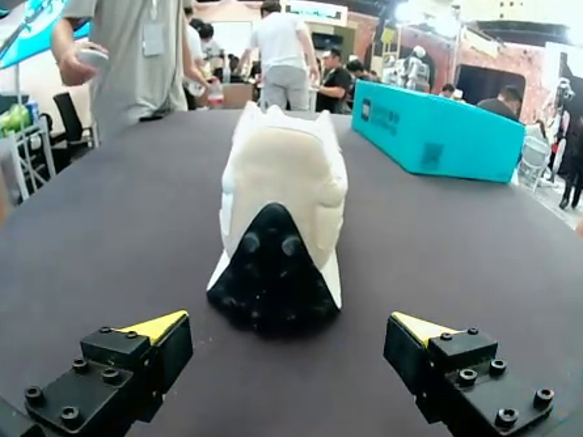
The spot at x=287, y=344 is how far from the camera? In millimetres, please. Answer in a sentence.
The depth of the spot at x=287, y=344 is 160 mm.
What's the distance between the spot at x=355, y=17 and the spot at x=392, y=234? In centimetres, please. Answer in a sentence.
Measured point to point, the spot at x=355, y=17 and the spot at x=392, y=234 are 740.3 cm apart.
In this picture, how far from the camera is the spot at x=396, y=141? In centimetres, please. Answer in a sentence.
Relative to the camera, the spot at x=396, y=141 sits at a depth of 49.3 cm.
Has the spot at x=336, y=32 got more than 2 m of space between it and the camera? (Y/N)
Y
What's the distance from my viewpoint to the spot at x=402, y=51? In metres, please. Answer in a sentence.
The spot at x=402, y=51 appears at a camera distance of 4.989 m.
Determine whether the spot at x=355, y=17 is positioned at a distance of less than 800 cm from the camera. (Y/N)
Y
